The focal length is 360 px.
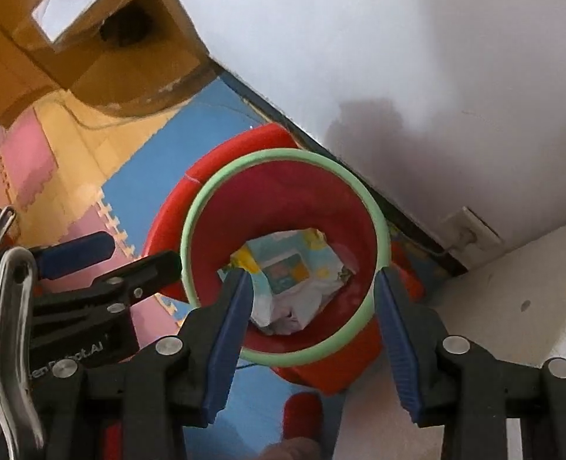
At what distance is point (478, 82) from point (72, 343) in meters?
0.340

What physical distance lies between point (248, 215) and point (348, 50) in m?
0.266

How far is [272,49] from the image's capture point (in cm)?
57.2

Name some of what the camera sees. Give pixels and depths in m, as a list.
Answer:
- wooden desk (39, 37): 0.700 m
- trash (297, 266): 0.577 m
- wall socket (471, 231): 0.510 m

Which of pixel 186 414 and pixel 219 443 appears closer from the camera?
pixel 186 414

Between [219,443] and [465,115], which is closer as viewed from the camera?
[465,115]

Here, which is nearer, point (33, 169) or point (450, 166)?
point (450, 166)

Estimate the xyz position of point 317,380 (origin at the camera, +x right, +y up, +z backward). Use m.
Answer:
(0.053, -0.251, -0.563)

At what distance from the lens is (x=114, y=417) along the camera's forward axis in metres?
0.072

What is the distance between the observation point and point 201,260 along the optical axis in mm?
460

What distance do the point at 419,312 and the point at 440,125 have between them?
349 millimetres

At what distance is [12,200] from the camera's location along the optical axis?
115.4 centimetres

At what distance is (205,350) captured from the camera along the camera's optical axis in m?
0.084

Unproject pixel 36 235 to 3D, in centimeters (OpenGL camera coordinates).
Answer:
(-88.9, -5.1, -109.0)

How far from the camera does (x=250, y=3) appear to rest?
48.3 cm

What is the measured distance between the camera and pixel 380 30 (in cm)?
31.7

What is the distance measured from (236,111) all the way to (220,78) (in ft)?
0.474

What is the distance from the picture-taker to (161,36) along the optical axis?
100.4cm
